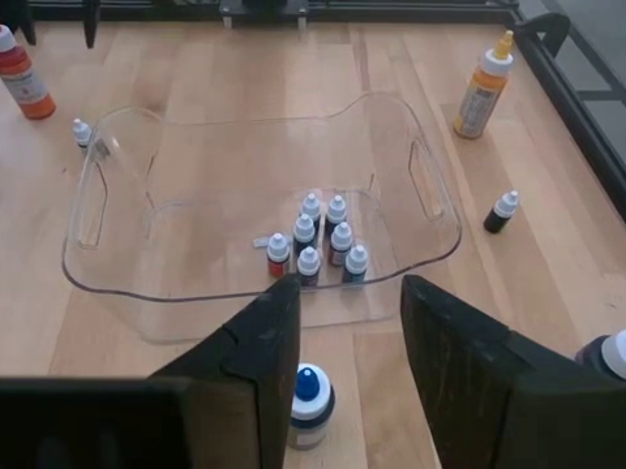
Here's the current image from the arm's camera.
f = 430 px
1. Would moving the gripper 30 centimetres in its pointing direction leave it still before the tray at column 125, row 261? True or false?
False
2. Would you say the tray at column 125, row 261 is left or right of the gripper?
Left
3. Do you know how far the fingertips are from the food coloring at column 341, row 244? No need to be exact. Write numbers in words.
Twenty-five centimetres
